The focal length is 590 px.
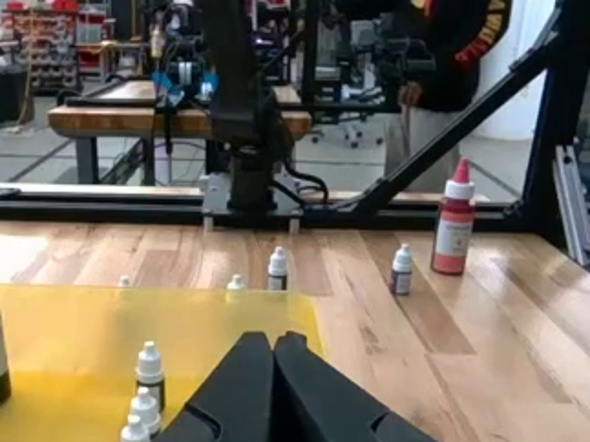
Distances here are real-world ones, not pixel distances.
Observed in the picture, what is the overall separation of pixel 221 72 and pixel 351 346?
35.3 cm

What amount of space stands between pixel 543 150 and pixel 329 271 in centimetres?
33.9

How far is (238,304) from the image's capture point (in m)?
0.411

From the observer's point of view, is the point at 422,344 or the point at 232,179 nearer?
the point at 422,344

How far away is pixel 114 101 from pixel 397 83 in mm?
869

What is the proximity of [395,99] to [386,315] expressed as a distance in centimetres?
139.4

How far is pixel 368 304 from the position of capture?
562 mm

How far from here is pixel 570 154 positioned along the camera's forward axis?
2.545ft

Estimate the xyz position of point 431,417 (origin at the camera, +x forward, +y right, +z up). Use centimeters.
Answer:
(39.7, 9.0, -13.1)

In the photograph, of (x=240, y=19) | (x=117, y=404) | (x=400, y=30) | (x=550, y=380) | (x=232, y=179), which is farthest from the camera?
(x=400, y=30)

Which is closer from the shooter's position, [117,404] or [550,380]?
[117,404]

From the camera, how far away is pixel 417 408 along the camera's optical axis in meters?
0.405

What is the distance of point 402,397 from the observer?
0.418 m

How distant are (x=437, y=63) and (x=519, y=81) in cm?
100.7

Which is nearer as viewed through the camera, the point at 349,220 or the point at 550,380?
the point at 550,380

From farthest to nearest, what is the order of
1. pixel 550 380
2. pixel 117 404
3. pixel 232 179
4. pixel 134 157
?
pixel 134 157 > pixel 232 179 > pixel 550 380 > pixel 117 404

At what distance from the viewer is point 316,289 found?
0.588 m

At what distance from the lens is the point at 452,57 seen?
170.8 centimetres

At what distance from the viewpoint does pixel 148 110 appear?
1.747 metres

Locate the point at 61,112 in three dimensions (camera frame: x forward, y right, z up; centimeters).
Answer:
(165.6, -67.2, 31.3)

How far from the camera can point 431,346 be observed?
0.492 metres

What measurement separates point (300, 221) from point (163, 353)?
383 millimetres

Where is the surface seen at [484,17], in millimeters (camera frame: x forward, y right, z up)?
(1684, 498, 540)
